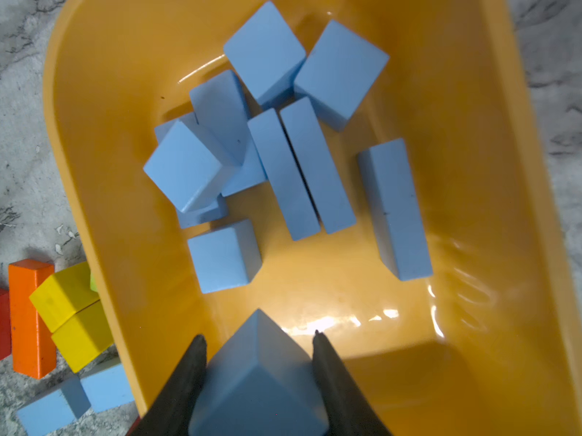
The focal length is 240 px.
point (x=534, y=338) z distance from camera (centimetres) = 10.0
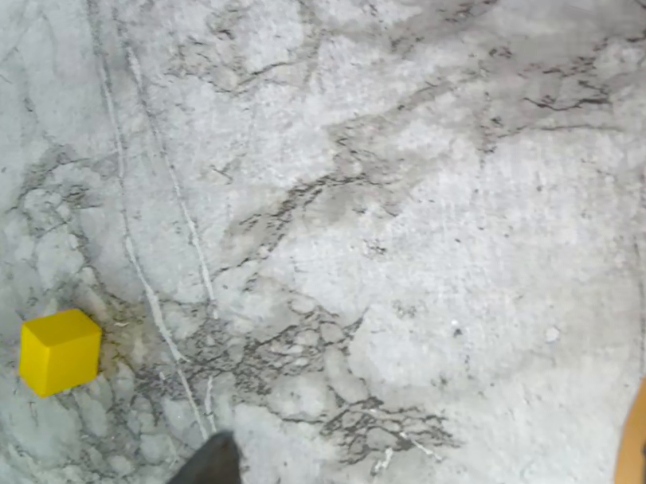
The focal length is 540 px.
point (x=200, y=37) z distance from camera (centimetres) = 27.6
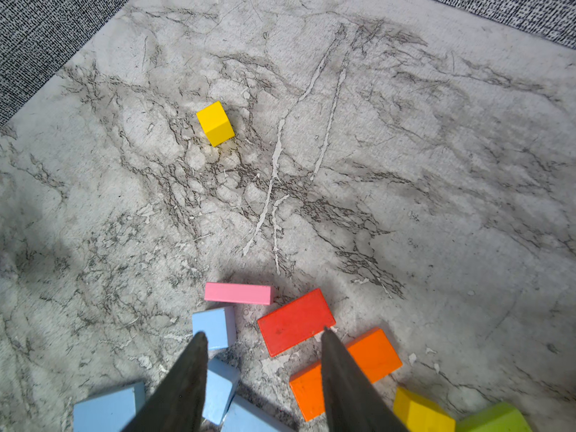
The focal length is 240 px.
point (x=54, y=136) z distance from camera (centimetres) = 30.9
